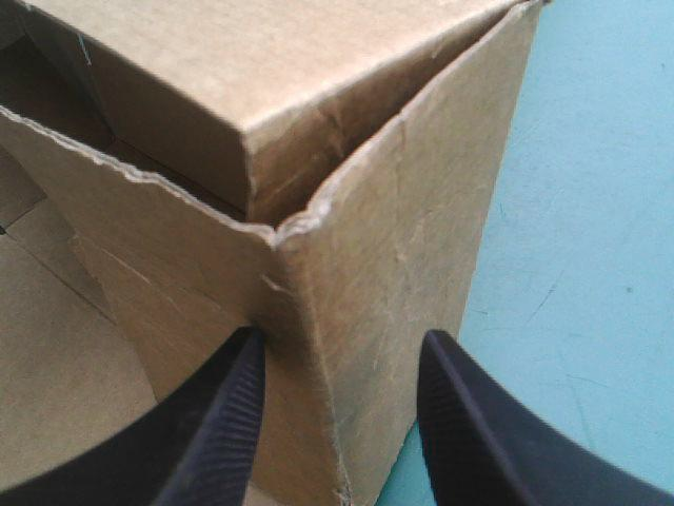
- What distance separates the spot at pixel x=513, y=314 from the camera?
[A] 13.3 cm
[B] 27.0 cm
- B
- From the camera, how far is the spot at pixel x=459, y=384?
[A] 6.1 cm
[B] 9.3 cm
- B
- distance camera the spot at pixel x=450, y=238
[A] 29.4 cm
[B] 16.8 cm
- B
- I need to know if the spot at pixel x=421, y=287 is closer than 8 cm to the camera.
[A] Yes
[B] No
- B
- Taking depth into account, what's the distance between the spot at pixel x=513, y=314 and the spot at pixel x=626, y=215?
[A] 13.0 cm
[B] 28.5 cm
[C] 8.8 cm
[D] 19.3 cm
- C
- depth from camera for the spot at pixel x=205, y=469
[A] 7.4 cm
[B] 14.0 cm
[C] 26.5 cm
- A
